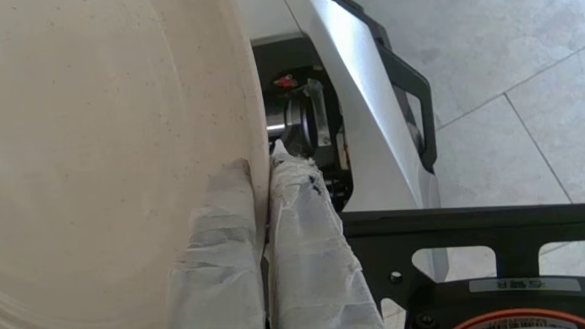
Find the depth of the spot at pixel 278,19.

Around 848 millimeters.

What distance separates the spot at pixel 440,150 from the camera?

Around 1130 millimeters.

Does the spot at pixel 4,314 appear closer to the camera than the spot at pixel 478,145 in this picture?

Yep.

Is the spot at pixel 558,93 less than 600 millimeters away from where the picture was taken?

Nope.

